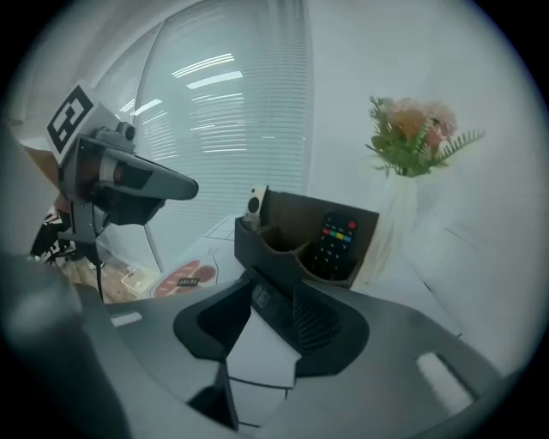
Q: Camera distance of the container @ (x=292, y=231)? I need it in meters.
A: About 0.220 m
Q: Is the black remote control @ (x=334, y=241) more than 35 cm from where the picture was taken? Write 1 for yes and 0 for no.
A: 0
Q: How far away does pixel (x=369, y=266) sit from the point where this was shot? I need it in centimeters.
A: About 20.1 cm
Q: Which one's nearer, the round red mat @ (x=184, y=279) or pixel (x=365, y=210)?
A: Pixel (x=365, y=210)
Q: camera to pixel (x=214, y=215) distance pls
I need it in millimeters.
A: About 640 mm
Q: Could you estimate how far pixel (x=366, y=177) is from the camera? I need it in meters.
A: About 0.457 m
